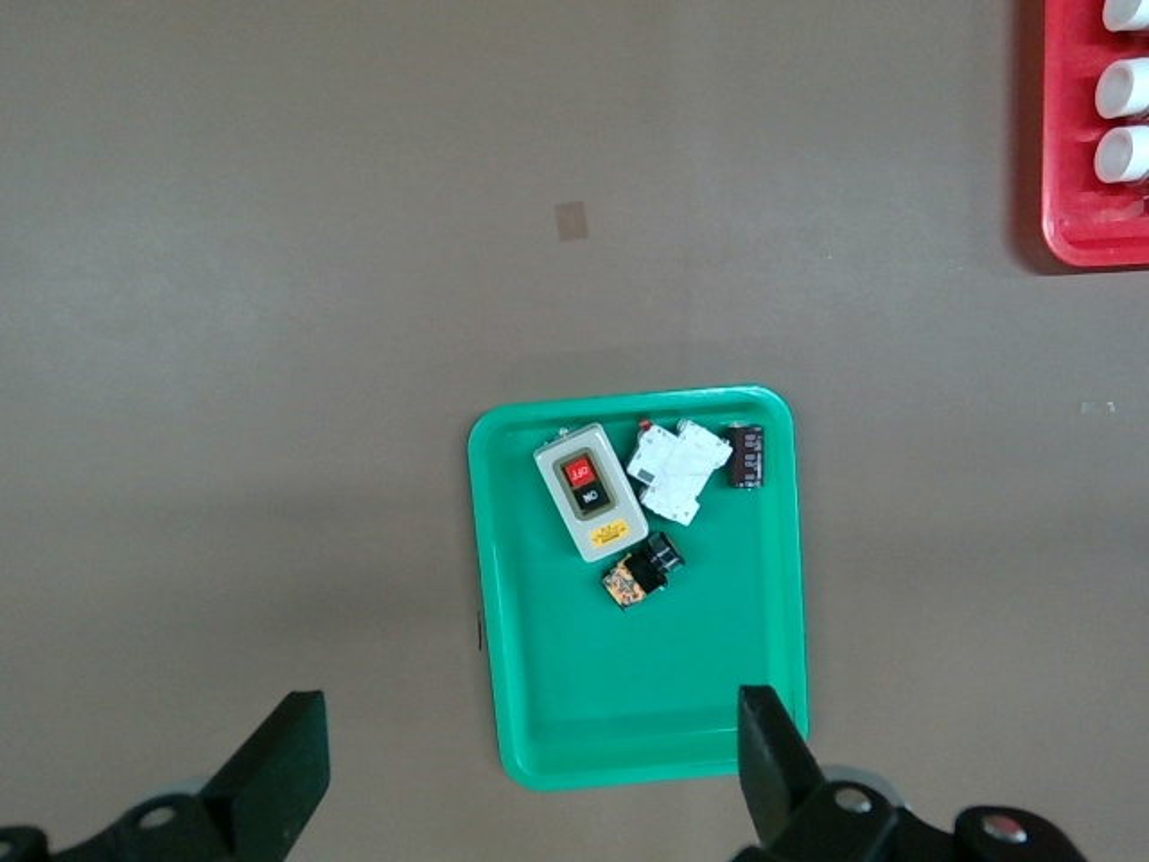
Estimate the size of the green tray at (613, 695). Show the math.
Real size ≈ 32.9 cm
Opposite edges: (626, 396), (660, 779)
Apparent size = √((660 − 626)² + (779 − 396)²) = 385 px
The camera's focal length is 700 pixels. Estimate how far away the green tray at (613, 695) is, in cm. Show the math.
Distance from the camera = focal length × real size ÷ apparent size = 700 × 32.9 ÷ 385 = 59.8 cm
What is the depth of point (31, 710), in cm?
60.7
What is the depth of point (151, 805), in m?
0.10
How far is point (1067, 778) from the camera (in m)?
0.63
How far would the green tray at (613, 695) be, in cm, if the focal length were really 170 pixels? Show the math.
Distance from the camera = focal length × real size ÷ apparent size = 170 × 32.9 ÷ 385 = 14.5 cm
